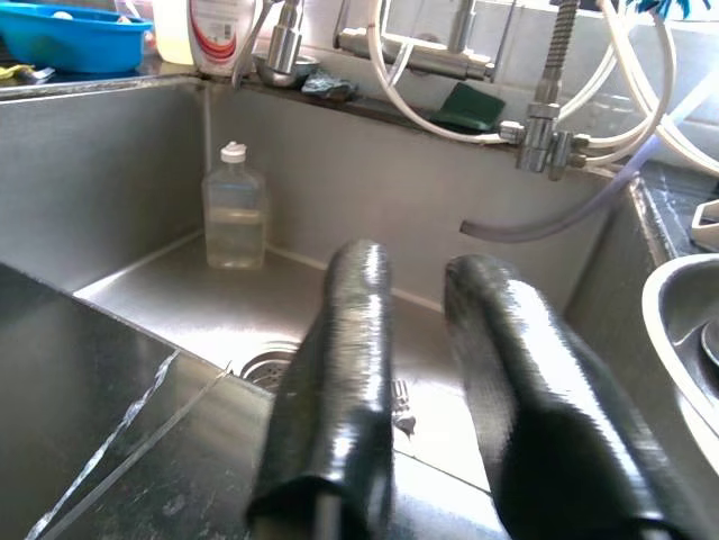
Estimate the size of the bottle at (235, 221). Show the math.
Physical size ~ 17.3 cm
Edges: (235, 141), (235, 268)
Apparent size = 268 - 141 = 127 px
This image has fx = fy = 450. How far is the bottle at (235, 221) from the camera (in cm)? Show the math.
Depth = focal length * physical size / apparent size = 450 * 17.3 / 127 = 61.3 cm
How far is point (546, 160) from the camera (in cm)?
35.4
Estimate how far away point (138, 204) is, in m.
0.563
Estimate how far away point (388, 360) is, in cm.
6.4
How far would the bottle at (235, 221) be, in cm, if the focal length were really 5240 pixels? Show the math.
Depth = focal length * physical size / apparent size = 5240 * 17.3 / 127 = 713.8 cm
